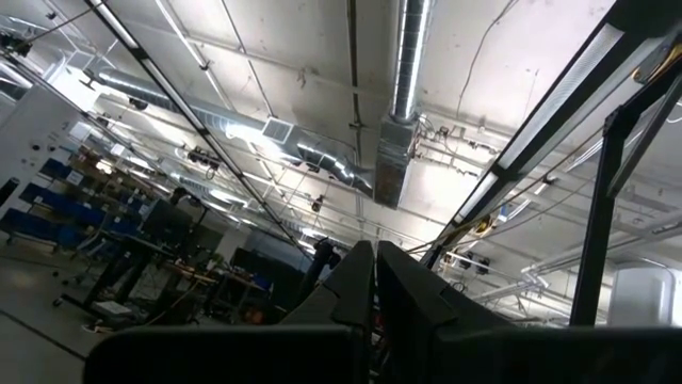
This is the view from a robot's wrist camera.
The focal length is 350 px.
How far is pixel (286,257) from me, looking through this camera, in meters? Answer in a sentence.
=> In camera coordinates, pixel (286,257) has a depth of 5.36 metres.
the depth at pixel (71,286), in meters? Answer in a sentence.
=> In this image, the depth of pixel (71,286) is roughly 4.21 metres.
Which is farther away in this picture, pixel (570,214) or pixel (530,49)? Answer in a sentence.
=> Of pixel (570,214) and pixel (530,49), the more distant from the viewpoint is pixel (570,214).
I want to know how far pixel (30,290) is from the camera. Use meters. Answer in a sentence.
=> Pixel (30,290) is at a depth of 3.63 metres.
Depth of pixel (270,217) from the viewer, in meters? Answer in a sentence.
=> Measured from the camera, pixel (270,217) is 5.44 metres away.
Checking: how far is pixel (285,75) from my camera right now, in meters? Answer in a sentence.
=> The distance from the camera to pixel (285,75) is 3.07 metres.
